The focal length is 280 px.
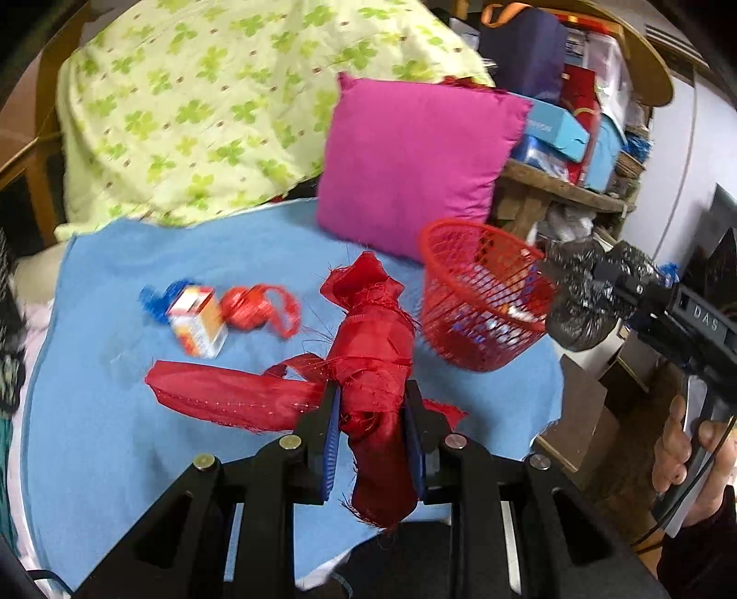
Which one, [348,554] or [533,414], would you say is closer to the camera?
[348,554]

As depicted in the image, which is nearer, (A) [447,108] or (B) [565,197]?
(A) [447,108]

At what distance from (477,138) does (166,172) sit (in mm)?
862

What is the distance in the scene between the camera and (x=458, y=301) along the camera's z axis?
297 mm

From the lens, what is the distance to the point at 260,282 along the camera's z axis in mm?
461

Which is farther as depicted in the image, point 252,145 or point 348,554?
point 252,145

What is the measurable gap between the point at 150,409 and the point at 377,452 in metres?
0.325

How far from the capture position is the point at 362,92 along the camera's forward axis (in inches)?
16.84

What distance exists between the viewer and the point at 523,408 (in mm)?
351

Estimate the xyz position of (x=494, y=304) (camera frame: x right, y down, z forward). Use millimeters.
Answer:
(229, -22, 476)

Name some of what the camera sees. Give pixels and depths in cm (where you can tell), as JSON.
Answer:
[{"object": "magenta pillow", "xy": [414, 165], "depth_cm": 42.4}, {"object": "blue blanket", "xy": [91, 414]}, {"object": "red bag", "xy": [250, 308], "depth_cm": 34.0}, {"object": "basket", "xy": [479, 299], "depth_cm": 27.2}, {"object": "green clover-print quilt", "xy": [206, 105], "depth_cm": 63.9}, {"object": "orange-and-white carton", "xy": [197, 322], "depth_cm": 29.1}]

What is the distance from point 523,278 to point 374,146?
34.8 centimetres

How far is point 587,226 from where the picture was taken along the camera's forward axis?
37.47 inches

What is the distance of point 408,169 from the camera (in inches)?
16.98

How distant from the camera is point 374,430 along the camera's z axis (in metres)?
0.098

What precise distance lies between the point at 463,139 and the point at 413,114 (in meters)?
0.100

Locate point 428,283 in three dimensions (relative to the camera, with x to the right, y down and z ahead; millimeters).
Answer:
(79, -44, 366)

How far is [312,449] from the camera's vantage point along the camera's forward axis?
0.238 feet
